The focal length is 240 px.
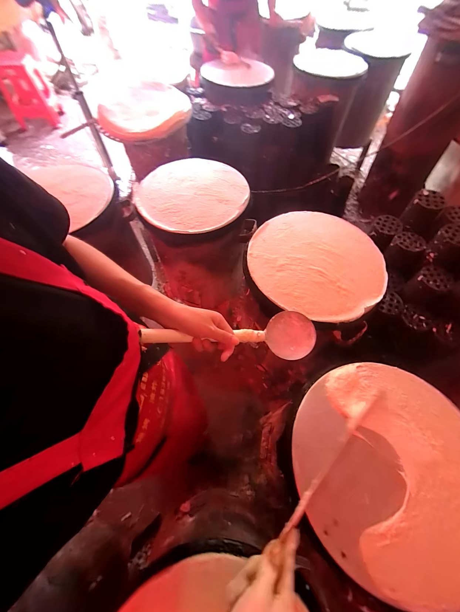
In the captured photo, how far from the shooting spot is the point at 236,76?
1232mm

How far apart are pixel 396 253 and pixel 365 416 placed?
648 mm

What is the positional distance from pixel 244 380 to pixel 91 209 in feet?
3.419

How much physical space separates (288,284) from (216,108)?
1202 millimetres

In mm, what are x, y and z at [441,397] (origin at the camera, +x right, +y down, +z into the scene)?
(450, 195, 507)

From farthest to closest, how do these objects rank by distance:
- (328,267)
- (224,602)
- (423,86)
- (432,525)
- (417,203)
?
1. (423,86)
2. (417,203)
3. (328,267)
4. (432,525)
5. (224,602)

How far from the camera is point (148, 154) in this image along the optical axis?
1004mm

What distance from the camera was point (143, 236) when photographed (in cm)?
146.0

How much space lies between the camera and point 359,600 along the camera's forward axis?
1.329 feet

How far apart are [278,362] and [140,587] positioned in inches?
30.75

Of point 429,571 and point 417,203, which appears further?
point 417,203

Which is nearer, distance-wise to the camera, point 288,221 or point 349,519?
point 349,519

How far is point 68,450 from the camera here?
0.660 feet

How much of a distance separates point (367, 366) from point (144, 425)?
1.563ft

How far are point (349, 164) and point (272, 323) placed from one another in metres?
2.224

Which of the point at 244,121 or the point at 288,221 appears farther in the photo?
the point at 244,121

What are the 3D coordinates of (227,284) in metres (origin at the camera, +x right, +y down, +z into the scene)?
(-0.012, -0.094, 1.018)

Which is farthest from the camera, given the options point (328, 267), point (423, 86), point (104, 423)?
point (423, 86)

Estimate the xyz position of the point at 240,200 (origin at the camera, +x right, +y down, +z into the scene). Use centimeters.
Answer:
(3.6, -35.0, 78.6)

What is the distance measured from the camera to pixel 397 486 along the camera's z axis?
1.384 feet

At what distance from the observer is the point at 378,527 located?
0.400m

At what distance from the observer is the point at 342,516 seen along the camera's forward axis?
407mm

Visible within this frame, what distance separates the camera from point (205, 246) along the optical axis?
810 mm
